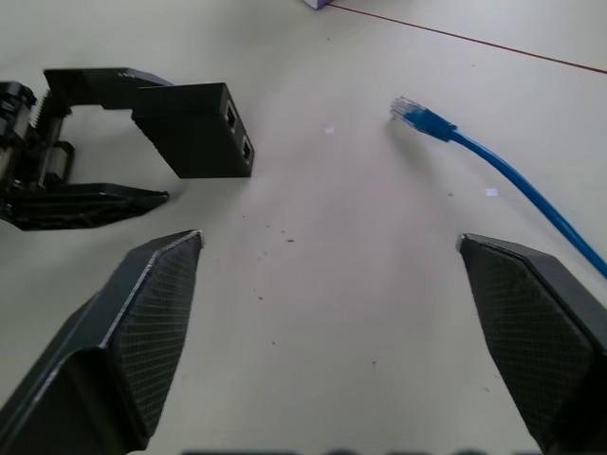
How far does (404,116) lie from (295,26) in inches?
4.86

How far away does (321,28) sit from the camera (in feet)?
0.87

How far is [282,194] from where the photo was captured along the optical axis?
0.21 m

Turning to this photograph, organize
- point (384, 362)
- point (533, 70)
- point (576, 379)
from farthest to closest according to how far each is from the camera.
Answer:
point (533, 70), point (384, 362), point (576, 379)

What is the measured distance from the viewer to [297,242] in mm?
191

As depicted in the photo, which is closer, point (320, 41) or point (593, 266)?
point (593, 266)

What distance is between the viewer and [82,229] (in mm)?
210

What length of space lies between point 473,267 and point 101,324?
0.08m

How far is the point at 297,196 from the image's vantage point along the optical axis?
204 mm

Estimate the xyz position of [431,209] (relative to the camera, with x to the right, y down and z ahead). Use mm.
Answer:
(65, -9, 184)

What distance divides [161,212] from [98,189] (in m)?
0.03

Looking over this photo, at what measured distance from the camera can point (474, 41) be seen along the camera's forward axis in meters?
0.24

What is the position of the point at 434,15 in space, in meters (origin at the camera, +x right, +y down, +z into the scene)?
(0.094, -0.146, 0.255)

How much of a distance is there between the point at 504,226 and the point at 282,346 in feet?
0.38

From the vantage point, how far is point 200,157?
0.20 meters

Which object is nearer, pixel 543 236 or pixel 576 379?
pixel 576 379

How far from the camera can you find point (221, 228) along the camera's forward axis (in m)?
0.20
